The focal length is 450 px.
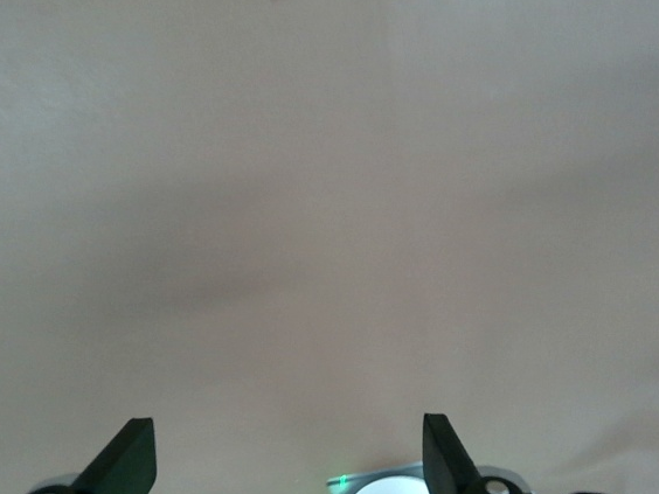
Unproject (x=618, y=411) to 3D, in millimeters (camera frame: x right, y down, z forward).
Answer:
(414, 236, 649)

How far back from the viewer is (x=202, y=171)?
19.35 inches

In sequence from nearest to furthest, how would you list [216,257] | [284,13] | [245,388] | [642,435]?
1. [284,13]
2. [216,257]
3. [245,388]
4. [642,435]

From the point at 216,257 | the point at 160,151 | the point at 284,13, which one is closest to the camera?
the point at 284,13

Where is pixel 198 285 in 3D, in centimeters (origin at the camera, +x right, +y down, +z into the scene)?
(-15.9, 4.7, 54.3)

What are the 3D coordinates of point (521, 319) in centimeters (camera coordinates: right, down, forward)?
(24.6, 9.3, 58.3)

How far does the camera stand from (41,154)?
0.475m

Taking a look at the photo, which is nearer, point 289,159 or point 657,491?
point 289,159

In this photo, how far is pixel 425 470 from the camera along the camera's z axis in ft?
0.473

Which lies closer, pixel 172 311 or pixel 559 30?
pixel 559 30

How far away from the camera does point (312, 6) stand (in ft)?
1.431

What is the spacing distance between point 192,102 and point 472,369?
48.1cm

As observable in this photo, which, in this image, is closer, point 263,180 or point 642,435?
point 263,180

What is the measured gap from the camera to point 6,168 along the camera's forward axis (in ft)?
1.569

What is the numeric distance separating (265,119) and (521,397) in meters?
0.505

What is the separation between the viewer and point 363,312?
567 millimetres

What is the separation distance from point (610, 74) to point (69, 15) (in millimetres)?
544

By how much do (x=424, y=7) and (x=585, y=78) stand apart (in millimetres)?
186

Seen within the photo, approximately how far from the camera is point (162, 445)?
2.082 feet

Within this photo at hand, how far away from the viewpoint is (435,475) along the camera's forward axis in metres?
0.133

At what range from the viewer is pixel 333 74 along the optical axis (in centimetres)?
46.1

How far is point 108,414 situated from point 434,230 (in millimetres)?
498

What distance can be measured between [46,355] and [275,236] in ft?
1.115
